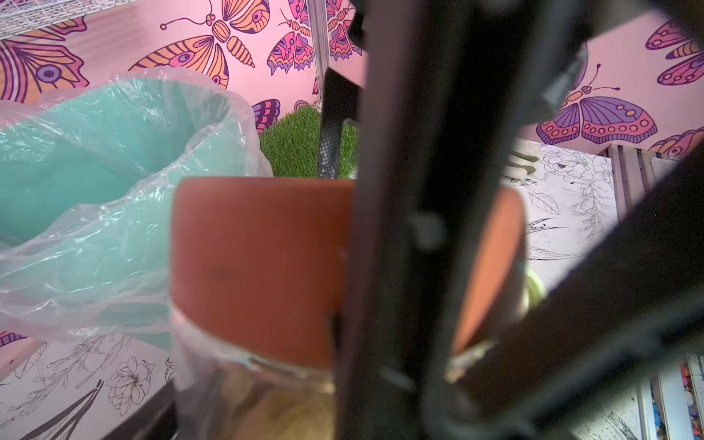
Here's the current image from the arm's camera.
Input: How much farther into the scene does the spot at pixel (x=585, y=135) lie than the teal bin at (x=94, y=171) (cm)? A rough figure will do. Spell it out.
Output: twenty-seven centimetres
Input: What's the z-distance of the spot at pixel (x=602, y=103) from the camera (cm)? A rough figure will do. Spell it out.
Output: fifty-one centimetres
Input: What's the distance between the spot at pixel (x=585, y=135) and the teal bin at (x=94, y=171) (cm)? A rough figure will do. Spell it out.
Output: eighty-eight centimetres
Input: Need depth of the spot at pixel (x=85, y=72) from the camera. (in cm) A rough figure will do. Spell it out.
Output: thirty-five centimetres
